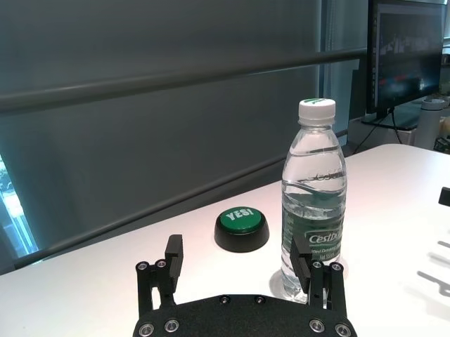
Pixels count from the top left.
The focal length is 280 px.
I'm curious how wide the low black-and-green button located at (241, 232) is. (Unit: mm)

In reality, the low black-and-green button located at (241, 232) is 80 mm wide.

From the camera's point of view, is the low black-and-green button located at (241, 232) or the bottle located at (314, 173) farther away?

Between the bottle located at (314, 173) and the low black-and-green button located at (241, 232), the object deeper in the scene is the low black-and-green button.

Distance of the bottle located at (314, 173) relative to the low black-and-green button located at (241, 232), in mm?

The direct distance between the low black-and-green button located at (241, 232) and the bottle located at (314, 173) works out to 180 mm.

